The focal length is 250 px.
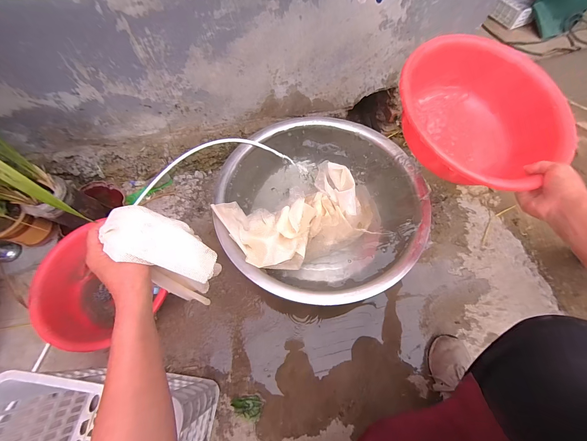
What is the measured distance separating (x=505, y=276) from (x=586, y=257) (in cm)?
52.5

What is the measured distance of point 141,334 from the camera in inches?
13.25

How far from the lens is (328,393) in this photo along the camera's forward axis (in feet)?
2.168

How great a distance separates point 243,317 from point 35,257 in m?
0.770

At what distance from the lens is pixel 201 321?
737mm

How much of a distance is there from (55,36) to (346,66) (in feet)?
2.631

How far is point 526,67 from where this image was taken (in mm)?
525

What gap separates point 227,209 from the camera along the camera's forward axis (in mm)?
687

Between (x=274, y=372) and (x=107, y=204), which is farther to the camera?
(x=107, y=204)

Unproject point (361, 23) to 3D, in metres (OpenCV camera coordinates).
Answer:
(0.202, -0.586, 0.750)

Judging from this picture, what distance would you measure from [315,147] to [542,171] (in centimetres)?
53.6

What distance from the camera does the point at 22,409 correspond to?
1.612 feet

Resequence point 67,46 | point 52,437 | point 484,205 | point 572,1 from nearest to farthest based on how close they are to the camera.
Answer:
point 52,437
point 67,46
point 484,205
point 572,1

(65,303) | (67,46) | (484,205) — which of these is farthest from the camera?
(484,205)

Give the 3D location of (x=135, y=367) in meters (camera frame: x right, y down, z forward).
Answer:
(-0.197, 0.184, 0.315)

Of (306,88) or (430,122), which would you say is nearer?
(430,122)

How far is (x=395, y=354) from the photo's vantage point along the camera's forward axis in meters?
0.693

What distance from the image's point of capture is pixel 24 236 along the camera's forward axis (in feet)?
2.465

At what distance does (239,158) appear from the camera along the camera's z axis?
766 millimetres

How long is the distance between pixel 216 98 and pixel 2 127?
2.080 ft

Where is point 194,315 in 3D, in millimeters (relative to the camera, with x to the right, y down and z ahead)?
(-294, 280, 747)

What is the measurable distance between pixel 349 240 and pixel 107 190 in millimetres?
876
